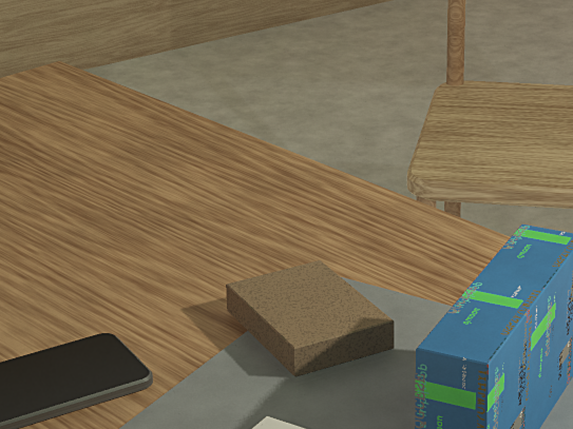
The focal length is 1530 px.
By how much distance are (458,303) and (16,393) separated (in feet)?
0.937

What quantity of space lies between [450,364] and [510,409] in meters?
0.062

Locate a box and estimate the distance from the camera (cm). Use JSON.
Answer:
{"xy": [309, 317], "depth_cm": 99.0}

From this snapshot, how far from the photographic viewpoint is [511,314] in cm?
83.2

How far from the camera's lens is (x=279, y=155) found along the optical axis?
1298mm

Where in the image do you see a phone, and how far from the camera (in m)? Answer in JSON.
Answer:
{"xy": [21, 391], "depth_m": 0.946}

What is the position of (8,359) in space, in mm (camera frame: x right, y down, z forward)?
(-177, 93, 981)

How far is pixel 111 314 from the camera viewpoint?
105.0cm

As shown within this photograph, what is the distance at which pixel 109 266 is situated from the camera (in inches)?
43.98

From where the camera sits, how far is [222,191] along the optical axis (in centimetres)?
123.3

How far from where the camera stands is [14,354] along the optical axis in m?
1.004

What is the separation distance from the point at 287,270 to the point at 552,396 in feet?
0.729

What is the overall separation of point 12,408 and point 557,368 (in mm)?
330

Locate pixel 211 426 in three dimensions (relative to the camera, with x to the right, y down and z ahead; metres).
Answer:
(-0.045, 0.127, 0.916)

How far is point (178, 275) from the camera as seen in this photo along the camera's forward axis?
1100 mm

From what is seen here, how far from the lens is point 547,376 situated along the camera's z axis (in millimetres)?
895
